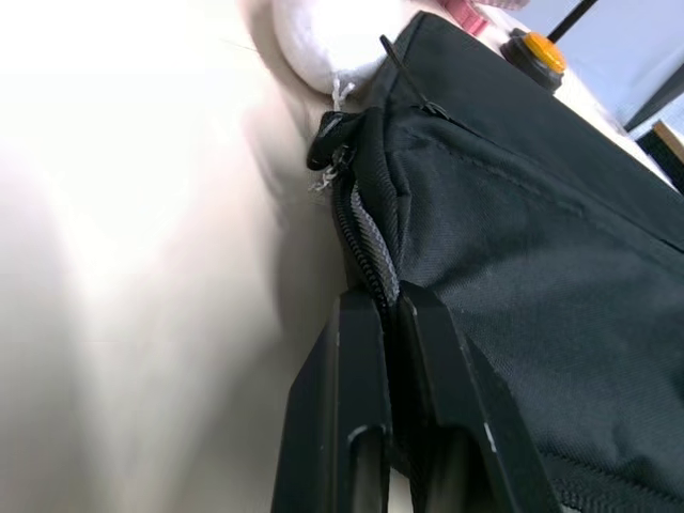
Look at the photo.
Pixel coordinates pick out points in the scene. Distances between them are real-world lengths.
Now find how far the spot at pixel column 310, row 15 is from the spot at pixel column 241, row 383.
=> 14.9 cm.
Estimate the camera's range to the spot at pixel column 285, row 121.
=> 17.1 cm.
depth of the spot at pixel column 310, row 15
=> 17.3 cm.
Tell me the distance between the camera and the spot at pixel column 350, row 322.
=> 7.3 cm.
